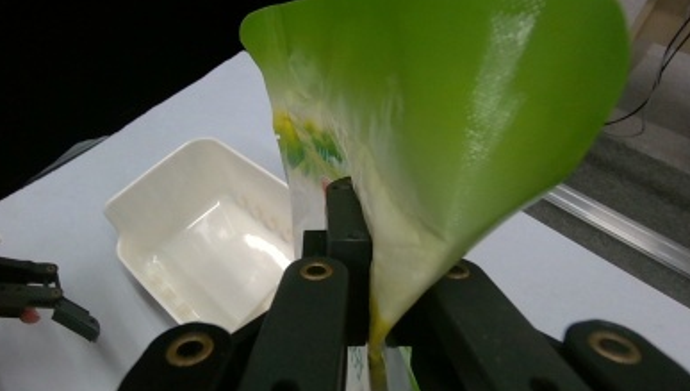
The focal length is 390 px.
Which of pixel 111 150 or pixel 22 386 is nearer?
pixel 22 386

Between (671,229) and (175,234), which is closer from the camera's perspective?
(175,234)

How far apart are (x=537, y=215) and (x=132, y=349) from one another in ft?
3.873

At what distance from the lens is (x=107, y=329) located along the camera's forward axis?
377 millimetres

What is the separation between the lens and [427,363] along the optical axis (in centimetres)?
7.4

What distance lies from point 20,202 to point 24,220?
31mm

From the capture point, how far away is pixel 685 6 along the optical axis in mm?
1252

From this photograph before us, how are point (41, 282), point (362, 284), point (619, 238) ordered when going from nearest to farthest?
point (362, 284) → point (41, 282) → point (619, 238)

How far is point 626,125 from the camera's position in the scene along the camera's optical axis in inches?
58.98

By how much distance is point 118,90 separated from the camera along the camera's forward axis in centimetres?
114.6

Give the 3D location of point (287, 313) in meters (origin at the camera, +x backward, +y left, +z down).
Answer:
(-0.062, 0.009, 0.019)

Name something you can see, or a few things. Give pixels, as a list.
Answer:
- pouch (444,118)

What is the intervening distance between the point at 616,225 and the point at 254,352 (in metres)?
1.405

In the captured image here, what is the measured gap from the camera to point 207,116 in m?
0.554

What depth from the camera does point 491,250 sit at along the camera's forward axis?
0.405 metres

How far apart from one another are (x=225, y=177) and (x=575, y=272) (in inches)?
14.86

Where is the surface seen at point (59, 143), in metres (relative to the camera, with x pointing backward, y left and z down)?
(-1.157, 0.866, -0.157)

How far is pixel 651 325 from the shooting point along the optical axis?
0.348 m
